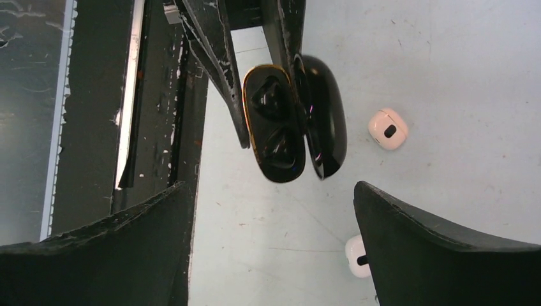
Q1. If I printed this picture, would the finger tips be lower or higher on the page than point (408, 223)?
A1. higher

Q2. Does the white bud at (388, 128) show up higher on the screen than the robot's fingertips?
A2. yes

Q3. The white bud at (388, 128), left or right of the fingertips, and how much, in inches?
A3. right by 6.0 in

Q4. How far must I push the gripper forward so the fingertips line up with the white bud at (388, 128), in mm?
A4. about 172 mm

